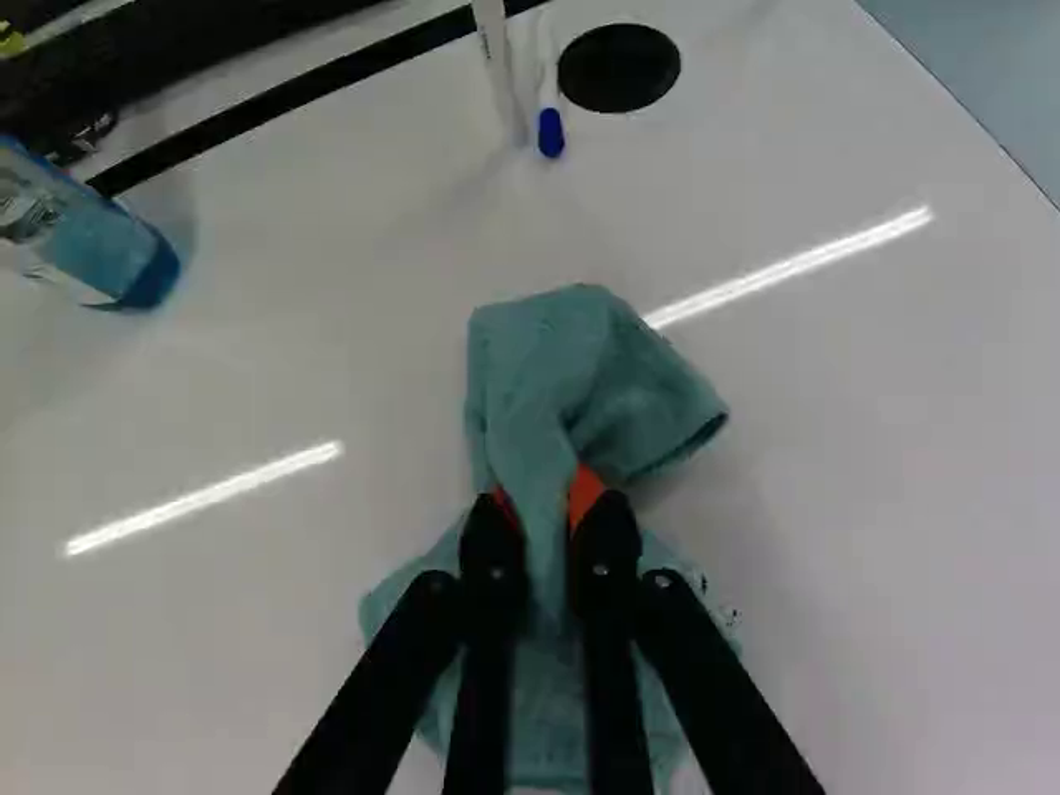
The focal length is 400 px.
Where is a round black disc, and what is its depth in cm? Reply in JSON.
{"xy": [616, 70], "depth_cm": 28.4}
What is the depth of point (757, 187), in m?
0.25
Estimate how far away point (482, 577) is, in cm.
11.3
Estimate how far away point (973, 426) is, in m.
0.20
